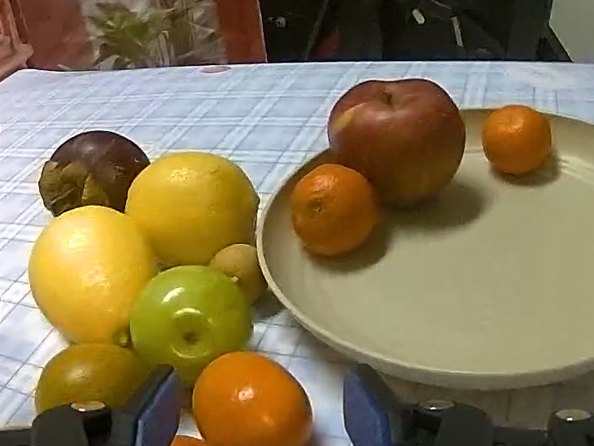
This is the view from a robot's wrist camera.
From the camera's perspective, is 'to the left of the red apple' a wrong description of where the orange near (250, 406) is?
Answer:
no
To avoid crossing, the arm entering from the image's left edge should take which object, the red apple or the orange near (250, 406)?
Answer:
the orange
Would nudging the camera leftward bring the beige plate near (510, 281) closer to the middle of the view?
Answer:
no
